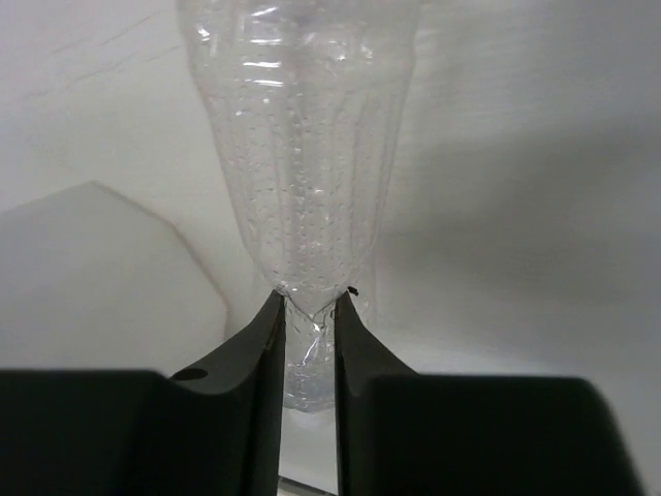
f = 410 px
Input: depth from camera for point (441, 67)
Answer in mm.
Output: About 134mm
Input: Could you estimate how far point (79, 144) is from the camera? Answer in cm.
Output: About 23.4cm
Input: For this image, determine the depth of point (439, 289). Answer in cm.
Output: About 18.8cm
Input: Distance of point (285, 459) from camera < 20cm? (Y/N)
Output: N
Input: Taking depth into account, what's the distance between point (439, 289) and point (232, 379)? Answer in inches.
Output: About 5.4in
